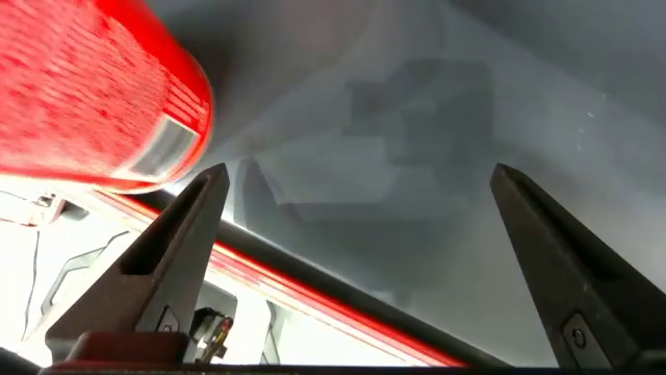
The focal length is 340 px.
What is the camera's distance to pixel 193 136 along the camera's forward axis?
133 millimetres

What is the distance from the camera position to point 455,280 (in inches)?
5.97

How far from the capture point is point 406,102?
0.154 m

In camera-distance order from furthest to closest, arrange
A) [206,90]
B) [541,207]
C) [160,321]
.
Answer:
[206,90], [541,207], [160,321]

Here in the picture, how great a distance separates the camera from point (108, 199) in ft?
0.483

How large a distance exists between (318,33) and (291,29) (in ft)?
0.039

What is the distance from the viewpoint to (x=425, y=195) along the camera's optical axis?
152 mm

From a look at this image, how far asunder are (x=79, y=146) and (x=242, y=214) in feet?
0.218

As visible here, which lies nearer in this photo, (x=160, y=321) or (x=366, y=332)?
(x=160, y=321)

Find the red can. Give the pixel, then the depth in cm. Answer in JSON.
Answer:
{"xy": [94, 94], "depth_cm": 8.1}

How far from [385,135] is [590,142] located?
101 mm

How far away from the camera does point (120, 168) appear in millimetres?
111

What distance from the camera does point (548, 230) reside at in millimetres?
89

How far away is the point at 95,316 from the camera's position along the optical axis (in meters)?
0.067

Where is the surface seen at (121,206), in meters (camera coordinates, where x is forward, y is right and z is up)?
(0.149, -0.091, -0.009)

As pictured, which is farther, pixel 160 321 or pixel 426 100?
pixel 426 100

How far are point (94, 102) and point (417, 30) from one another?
13.2 centimetres

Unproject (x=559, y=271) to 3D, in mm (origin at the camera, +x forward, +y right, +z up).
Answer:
(84, 57, -21)
